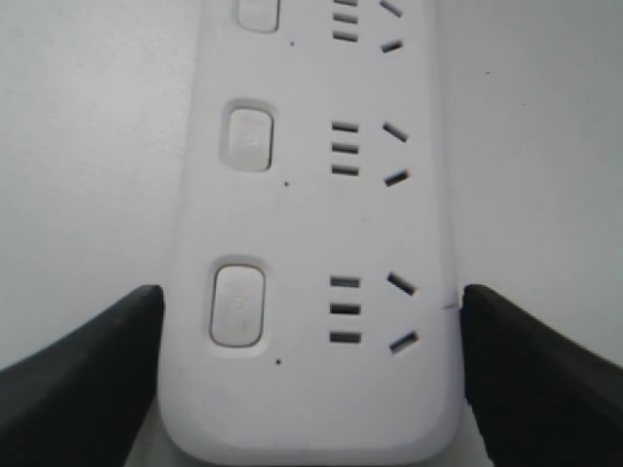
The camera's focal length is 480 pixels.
Straight-line range from the fingertips to the power strip seen at x=312, y=338: 1 cm.
